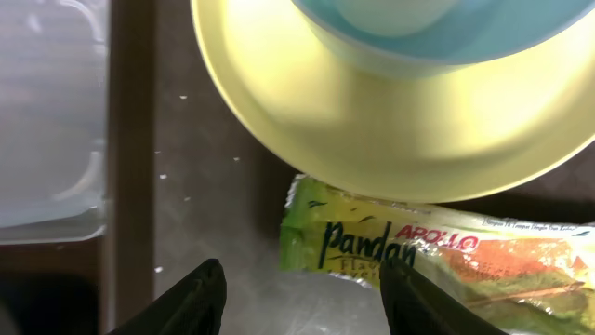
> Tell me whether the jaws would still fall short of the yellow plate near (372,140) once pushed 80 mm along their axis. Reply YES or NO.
NO
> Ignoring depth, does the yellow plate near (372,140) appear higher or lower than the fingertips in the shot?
In the shot, the yellow plate near (372,140) appears higher than the fingertips.
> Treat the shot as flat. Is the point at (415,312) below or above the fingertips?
In the shot, the point at (415,312) is below the fingertips.
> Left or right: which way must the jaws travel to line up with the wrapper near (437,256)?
The wrapper near (437,256)? right.
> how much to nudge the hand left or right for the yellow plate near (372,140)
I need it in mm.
It's 33 mm to the right.
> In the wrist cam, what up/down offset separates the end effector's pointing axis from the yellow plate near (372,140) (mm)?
24 mm up relative to the gripper axis.
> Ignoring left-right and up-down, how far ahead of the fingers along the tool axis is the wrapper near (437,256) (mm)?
29 mm forward.
